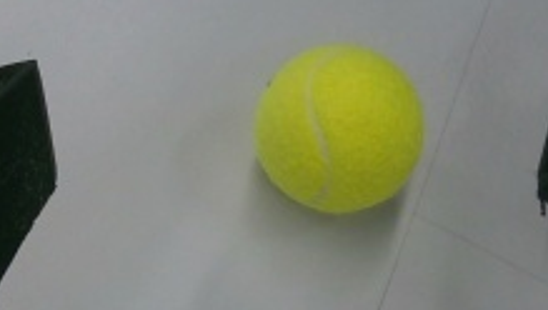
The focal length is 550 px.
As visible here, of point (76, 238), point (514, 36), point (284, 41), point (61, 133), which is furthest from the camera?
point (514, 36)

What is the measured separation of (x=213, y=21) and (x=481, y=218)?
6.42 inches

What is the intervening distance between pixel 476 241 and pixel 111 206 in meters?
0.159

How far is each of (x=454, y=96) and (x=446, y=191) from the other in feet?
0.186

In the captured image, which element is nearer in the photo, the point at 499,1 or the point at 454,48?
the point at 454,48

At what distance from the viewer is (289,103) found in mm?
195

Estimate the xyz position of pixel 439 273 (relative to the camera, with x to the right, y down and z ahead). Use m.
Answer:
(0.070, 0.050, 0.234)

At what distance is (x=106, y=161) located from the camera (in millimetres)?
233

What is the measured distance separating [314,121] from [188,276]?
0.263 feet

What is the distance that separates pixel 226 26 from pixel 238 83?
0.037 meters

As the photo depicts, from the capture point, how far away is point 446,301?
0.751 ft

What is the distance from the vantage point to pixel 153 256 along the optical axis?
0.216 metres

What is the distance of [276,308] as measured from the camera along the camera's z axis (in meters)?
0.215

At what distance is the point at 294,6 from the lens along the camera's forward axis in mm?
295

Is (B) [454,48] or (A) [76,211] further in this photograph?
(B) [454,48]

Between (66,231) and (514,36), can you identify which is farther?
(514,36)

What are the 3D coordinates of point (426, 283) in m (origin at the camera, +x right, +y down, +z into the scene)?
(0.064, 0.054, 0.231)

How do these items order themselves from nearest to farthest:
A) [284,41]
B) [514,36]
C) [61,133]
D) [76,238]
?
[76,238], [61,133], [284,41], [514,36]

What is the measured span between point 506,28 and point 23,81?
29.2 centimetres

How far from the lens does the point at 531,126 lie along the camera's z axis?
0.282 m

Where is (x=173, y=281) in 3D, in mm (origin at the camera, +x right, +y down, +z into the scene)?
(-39, 49, 213)

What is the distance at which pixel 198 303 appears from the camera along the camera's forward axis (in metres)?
0.210

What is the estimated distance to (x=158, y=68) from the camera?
0.260 meters
